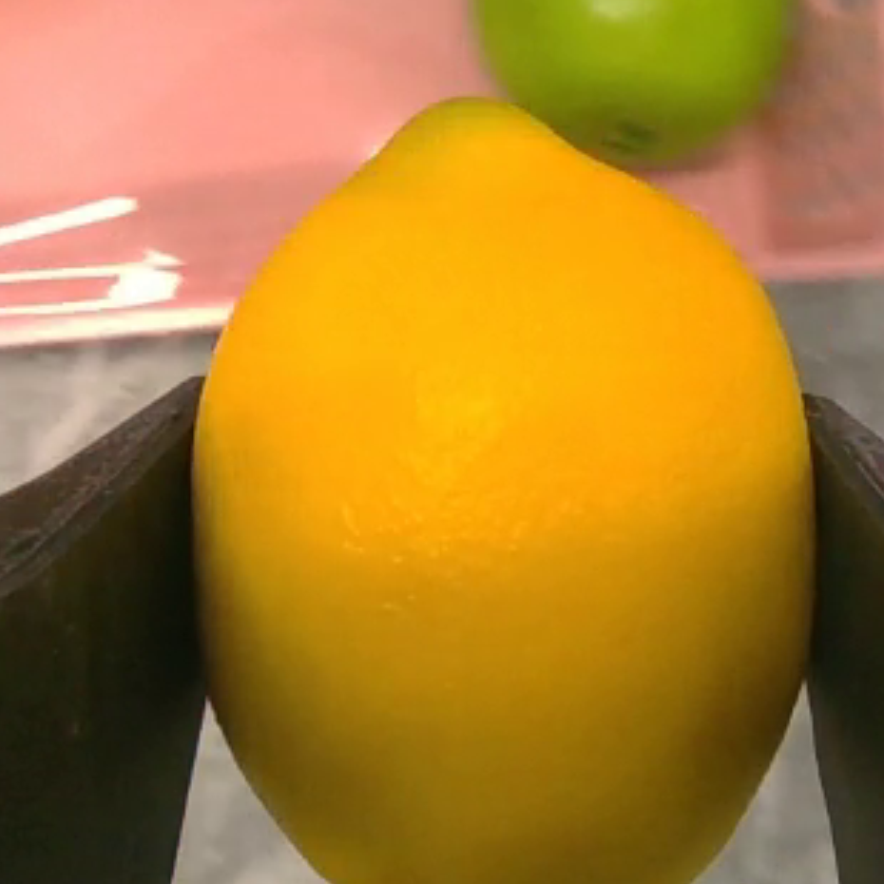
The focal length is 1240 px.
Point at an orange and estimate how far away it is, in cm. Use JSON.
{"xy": [503, 548], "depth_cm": 10.3}
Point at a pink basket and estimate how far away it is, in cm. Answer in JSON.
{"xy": [138, 135], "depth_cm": 31.7}
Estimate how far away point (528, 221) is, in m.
0.119
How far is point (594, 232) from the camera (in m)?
0.119
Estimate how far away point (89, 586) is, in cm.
9.5
